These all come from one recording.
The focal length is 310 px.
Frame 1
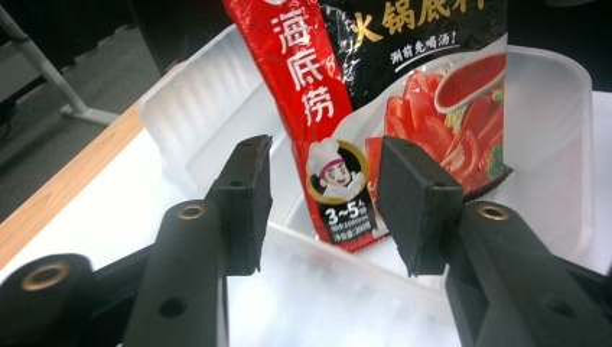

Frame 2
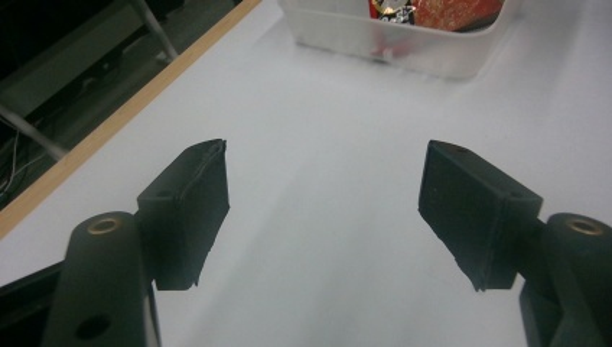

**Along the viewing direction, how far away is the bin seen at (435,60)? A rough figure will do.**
About 11 inches.

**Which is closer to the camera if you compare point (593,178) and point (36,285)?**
The nearer one is point (36,285).

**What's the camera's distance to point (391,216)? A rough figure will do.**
Looks like 9 inches.

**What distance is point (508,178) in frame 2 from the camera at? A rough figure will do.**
The camera is 3 inches from point (508,178) in frame 2.

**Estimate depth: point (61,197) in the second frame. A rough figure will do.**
The camera is 12 inches from point (61,197) in the second frame.

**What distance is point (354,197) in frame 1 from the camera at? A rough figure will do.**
Roughly 7 inches from the viewpoint.

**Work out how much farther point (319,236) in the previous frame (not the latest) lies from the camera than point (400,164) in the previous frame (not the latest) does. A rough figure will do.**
Roughly 4 inches.

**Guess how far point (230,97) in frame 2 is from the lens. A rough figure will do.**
The depth is 14 inches.

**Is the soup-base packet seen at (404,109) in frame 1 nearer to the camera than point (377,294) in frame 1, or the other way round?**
The soup-base packet seen at (404,109) in frame 1 is the nearer one.

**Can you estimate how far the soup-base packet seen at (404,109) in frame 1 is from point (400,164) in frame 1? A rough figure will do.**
Looks like 3 inches.

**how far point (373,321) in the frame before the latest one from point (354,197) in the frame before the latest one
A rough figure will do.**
Close to 3 inches.

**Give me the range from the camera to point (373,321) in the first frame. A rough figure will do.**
Roughly 7 inches.

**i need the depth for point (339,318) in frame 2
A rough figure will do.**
Looks like 8 inches.

